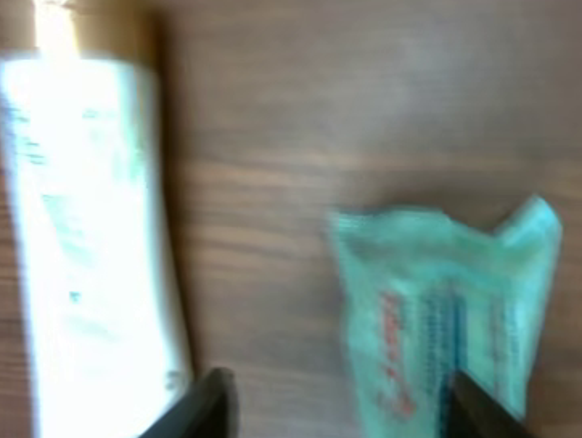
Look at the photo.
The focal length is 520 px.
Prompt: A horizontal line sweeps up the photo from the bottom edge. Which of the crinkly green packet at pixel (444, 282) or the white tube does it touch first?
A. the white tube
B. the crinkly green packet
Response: B.

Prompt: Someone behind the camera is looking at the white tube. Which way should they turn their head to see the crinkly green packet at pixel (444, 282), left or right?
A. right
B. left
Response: A.

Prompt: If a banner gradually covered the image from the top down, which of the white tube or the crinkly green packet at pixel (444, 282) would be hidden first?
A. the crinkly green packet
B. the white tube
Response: B.

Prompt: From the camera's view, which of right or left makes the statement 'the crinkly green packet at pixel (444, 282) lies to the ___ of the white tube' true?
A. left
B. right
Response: B.

